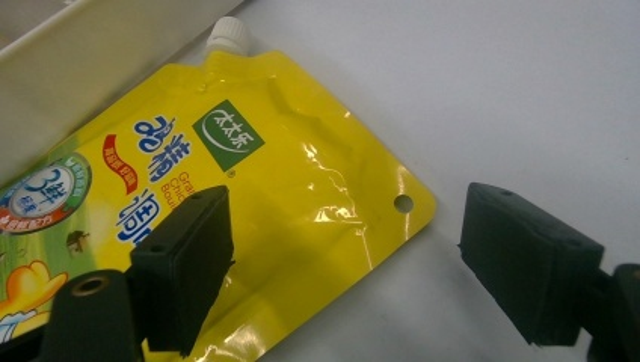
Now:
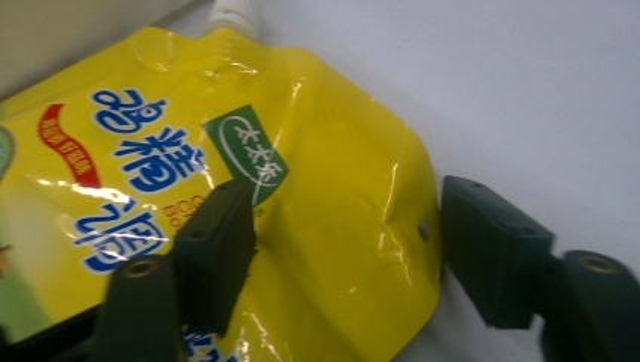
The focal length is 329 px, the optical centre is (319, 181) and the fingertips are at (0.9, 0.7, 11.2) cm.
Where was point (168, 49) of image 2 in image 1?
[180, 77]
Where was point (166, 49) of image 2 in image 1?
[179, 77]
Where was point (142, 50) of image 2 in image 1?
[164, 82]
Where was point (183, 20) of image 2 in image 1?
[195, 49]
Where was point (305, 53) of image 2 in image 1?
[276, 56]
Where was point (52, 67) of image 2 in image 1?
[104, 101]
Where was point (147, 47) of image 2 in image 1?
[167, 80]
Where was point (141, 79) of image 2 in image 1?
[163, 105]
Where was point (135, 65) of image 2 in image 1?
[159, 95]
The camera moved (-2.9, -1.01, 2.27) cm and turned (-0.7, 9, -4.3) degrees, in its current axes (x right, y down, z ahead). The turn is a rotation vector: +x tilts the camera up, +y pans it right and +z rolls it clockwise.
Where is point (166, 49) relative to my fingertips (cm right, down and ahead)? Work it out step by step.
In image 1: (179, 77)
Lens distortion: small
With the camera's turn undone = (179, 77) rotated by (0.7, -9, 4.3) degrees = (122, 50)
Shift in x = 122 - 166 = -44 px
Pixels from centre = 122 - 319 = -197 px
Depth = (focal length * move right - pixels from centre * move ahead) / shift = (329 * (-2.9) - (-197) * 2.27) / (-44) = (-954.1 - (-447.19)) / (-44) = -506.91 / (-44) = 11.5 cm
Right of the camera = (x - centre x) * depth / focal length = (166 - 319) * 11.5 / 329 = -5.3 cm
Down from the camera = (y - centre y) * depth / focal length = (49 - 181) * 11.5 / 329 = -4.6 cm
From the fingertips = (right, down, depth) - fingertips = (-5.3, -4.6, 11.5) - (0.9, 0.7, 11.2) = (-6.2, -5.3, 0.3) cm
Between the fingers? no
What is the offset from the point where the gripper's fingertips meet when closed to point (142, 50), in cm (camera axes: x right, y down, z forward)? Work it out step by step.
In image 1: (164, 82)
Lens distortion: small
With the camera's turn undone = (164, 82) rotated by (0.7, -9, 4.3) degrees = (104, 54)
Shift in x = 104 - 142 = -38 px
Pixels from centre = 104 - 319 = -215 px
Depth = (focal length * move right - pixels from centre * move ahead) / shift = (329 * (-2.9) - (-215) * 2.27) / (-38) = (-954.1 - (-488.05)) / (-38) = -466.05 / (-38) = 12.3 cm
Right of the camera = (x - centre x) * depth / focal length = (142 - 319) * 12.3 / 329 = -6.6 cm
Down from the camera = (y - centre y) * depth / focal length = (50 - 181) * 12.3 / 329 = -4.9 cm
From the fingertips = (right, down, depth) - fingertips = (-6.6, -4.9, 12.3) - (0.9, 0.7, 11.2) = (-7.5, -5.6, 1.1) cm
Between the fingers? no
